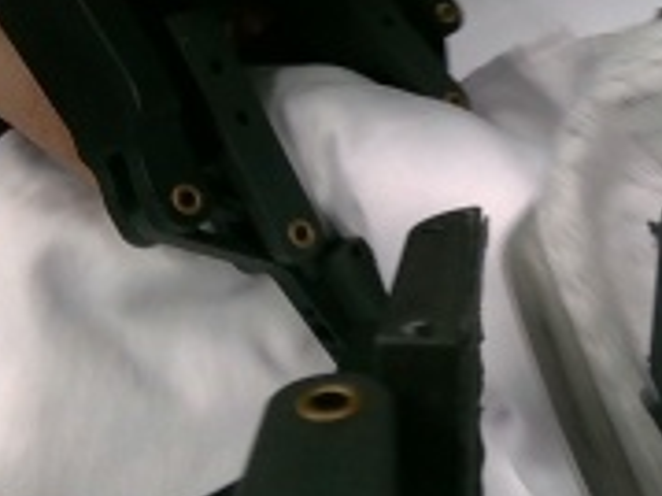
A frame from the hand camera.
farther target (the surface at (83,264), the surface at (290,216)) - the surface at (83,264)
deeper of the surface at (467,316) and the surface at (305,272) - the surface at (305,272)
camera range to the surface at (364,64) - 17.4 cm
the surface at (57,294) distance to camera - 17.3 cm
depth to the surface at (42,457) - 16.0 cm
